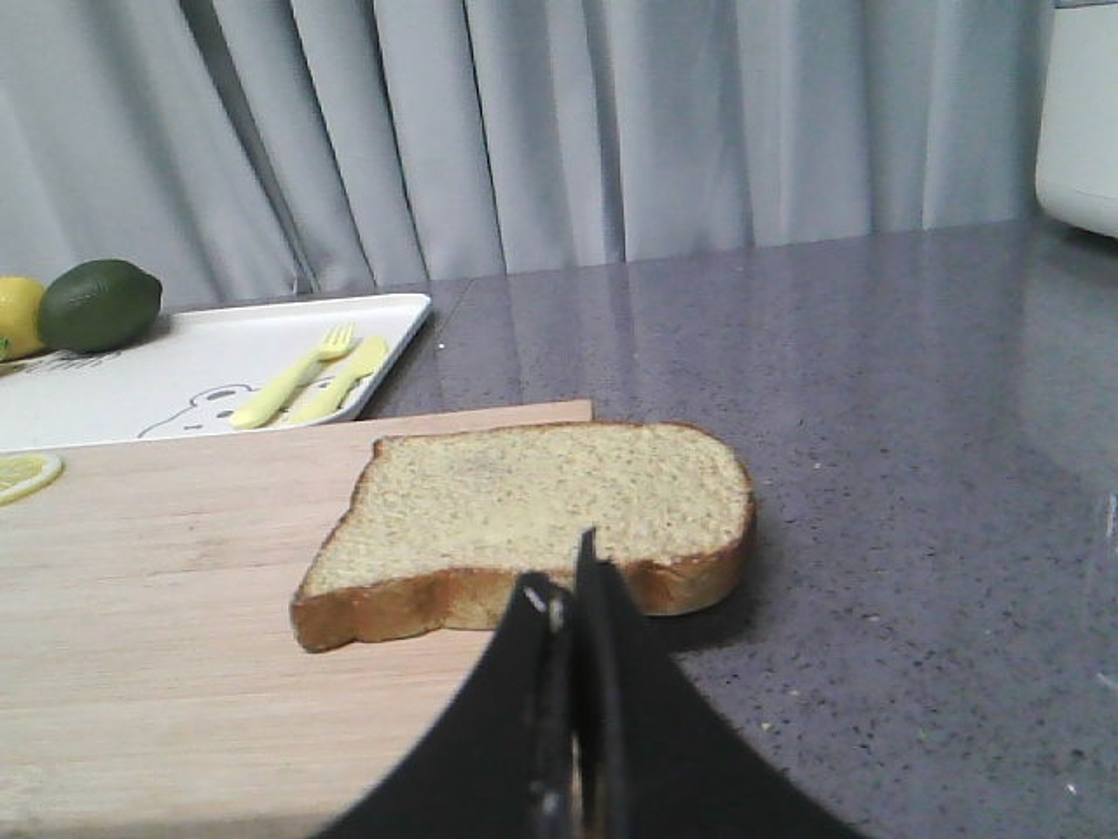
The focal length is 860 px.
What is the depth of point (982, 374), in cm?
43.4
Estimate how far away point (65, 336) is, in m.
0.635
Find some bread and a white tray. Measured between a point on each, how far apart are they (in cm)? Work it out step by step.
Bread: pixel (451, 514), depth ~ 29.0 cm
White tray: pixel (172, 385), depth ~ 56.0 cm
Offset across the image ~ 21.8 cm
Depth offset = 56.0 - 29.0 = 27.0 cm
Distance = sqrt(offset across the image**2 + depth offset**2) = sqrt(21.8**2 + 27.0**2) = 34.7 cm
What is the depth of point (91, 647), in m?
0.271
